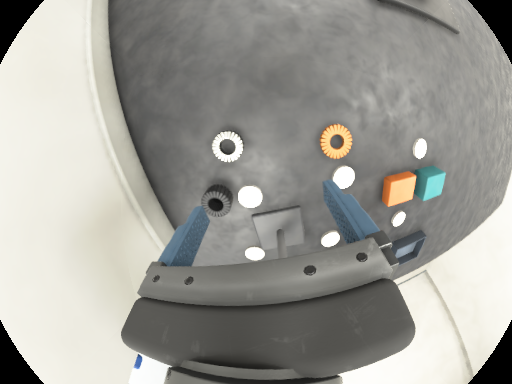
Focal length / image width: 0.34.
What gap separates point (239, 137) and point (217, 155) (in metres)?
0.05

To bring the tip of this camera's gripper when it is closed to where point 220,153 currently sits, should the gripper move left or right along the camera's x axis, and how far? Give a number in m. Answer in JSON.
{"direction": "left", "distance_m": 0.064}

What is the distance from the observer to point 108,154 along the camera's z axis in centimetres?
22.0

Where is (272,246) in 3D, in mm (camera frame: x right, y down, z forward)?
(36, 120, 366)

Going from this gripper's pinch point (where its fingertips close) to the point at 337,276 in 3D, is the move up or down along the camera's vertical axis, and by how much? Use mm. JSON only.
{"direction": "down", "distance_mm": 19}

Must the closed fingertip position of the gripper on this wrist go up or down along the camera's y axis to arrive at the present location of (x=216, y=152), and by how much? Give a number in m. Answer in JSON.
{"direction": "up", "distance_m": 0.075}

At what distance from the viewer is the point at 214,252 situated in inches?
15.92

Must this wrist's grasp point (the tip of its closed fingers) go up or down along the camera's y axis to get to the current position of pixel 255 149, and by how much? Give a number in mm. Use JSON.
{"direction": "up", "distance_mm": 81}

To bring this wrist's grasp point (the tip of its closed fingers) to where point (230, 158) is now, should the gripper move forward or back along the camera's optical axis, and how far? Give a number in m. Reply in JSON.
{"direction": "forward", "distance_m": 0.123}

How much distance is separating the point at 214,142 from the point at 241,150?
0.151 feet

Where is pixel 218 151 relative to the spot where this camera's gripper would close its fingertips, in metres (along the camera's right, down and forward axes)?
(-0.067, -0.076, 0.117)

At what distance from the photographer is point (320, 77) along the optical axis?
22.0cm

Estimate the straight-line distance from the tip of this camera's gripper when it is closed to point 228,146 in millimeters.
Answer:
164

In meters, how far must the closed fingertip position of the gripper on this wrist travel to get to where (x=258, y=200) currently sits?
0.17

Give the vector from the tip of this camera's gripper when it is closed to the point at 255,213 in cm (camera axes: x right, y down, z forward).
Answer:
(-0.7, 3.3, 18.6)

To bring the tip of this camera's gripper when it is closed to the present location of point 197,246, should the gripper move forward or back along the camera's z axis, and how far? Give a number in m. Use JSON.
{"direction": "back", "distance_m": 0.023}

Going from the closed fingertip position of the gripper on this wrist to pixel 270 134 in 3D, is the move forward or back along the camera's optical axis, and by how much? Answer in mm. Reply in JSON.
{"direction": "forward", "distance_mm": 116}

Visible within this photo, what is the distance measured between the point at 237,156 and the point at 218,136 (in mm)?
45

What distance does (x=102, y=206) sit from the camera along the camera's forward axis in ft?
0.65

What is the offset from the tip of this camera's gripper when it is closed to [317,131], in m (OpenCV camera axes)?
(0.097, -0.111, 0.109)
